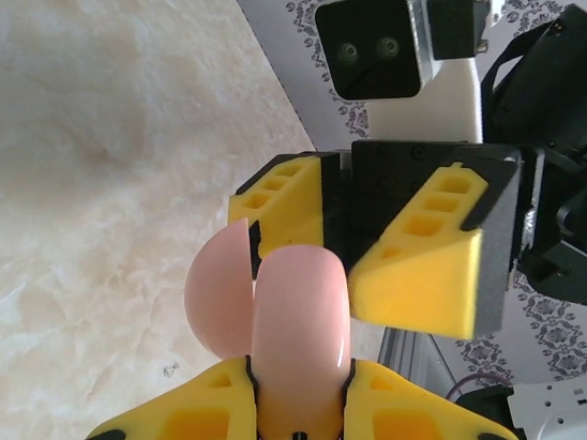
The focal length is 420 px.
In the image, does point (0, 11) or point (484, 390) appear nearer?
point (0, 11)

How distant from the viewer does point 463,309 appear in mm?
117

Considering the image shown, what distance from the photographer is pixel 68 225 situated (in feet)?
0.824

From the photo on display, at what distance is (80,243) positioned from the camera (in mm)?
253

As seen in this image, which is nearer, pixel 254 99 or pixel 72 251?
pixel 72 251

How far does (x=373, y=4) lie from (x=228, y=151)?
298 mm

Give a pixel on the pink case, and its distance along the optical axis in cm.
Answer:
[299,337], 7.9 cm

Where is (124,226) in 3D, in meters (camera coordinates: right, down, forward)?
(-0.115, 0.004, 0.287)

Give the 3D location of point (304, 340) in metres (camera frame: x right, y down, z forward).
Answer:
(0.002, 0.023, 0.079)

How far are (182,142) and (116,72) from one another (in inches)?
2.98

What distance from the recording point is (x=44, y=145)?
0.849 ft

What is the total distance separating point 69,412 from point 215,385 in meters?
0.176

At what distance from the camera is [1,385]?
19.1cm

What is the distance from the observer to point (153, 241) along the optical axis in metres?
0.303

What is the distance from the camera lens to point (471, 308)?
117mm

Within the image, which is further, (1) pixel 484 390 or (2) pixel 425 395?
(1) pixel 484 390

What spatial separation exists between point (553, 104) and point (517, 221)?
81 millimetres

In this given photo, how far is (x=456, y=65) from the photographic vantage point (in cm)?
16.5
